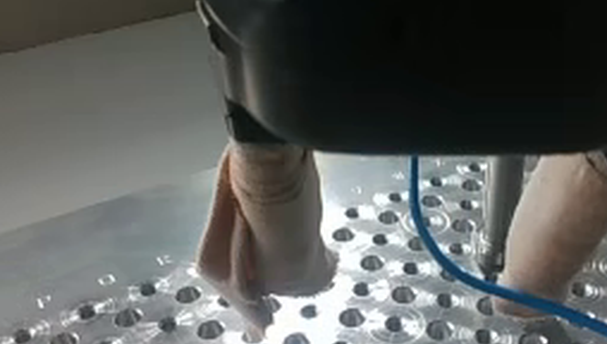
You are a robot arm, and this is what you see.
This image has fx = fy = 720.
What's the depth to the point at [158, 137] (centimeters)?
182.7 cm

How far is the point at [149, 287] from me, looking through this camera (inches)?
9.9 in

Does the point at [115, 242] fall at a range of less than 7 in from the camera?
Nope

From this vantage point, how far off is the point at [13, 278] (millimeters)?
263 mm

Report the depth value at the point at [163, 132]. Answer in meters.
1.842 m

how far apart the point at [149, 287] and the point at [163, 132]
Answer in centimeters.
162.1 cm

